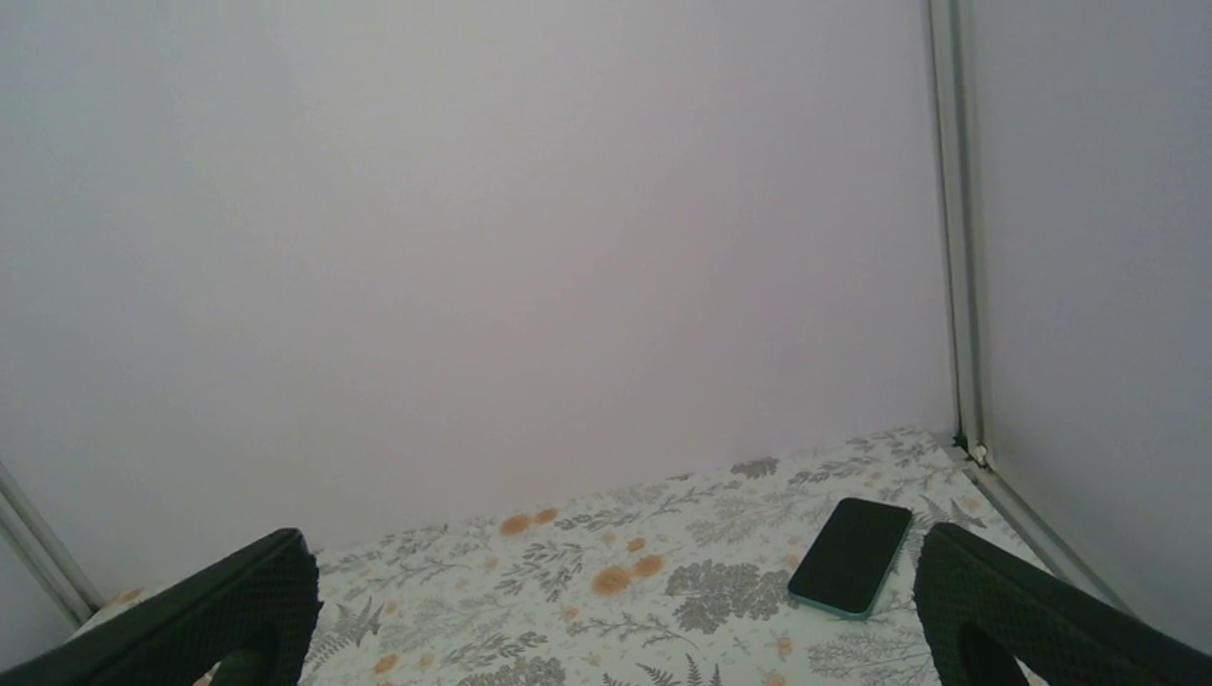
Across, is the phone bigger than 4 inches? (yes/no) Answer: no
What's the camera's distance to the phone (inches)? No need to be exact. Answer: Close to 21 inches.
